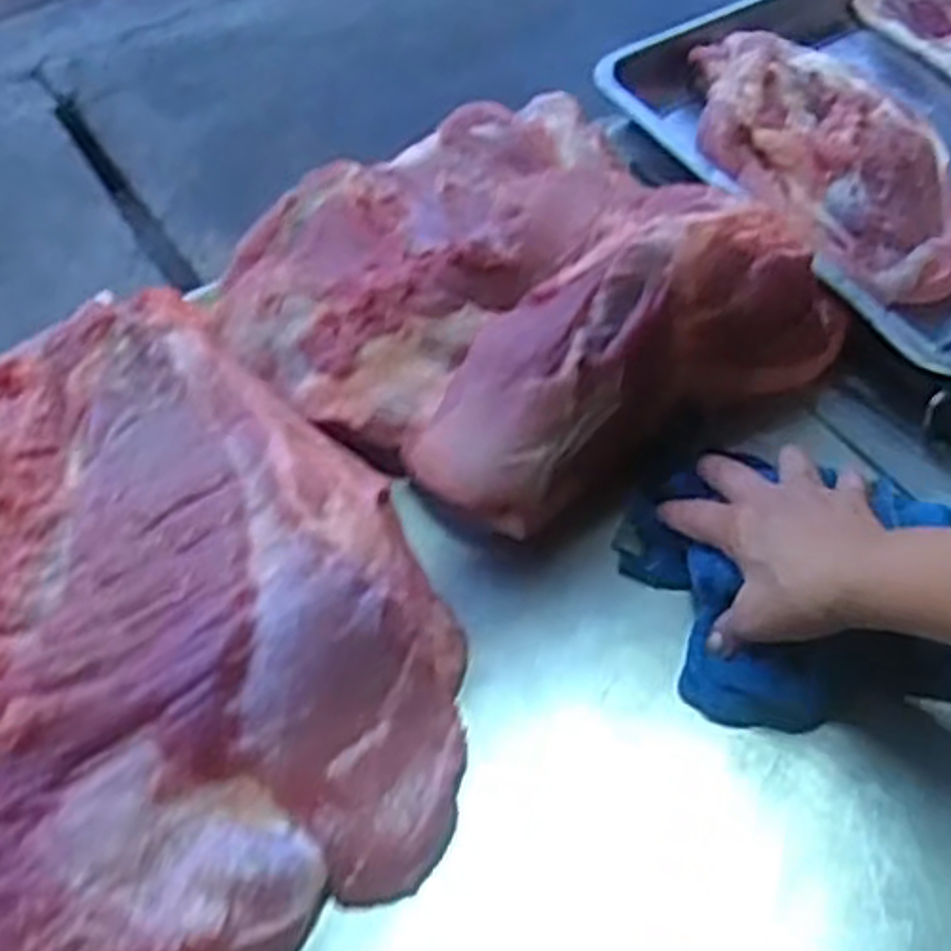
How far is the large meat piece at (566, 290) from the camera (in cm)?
70.4
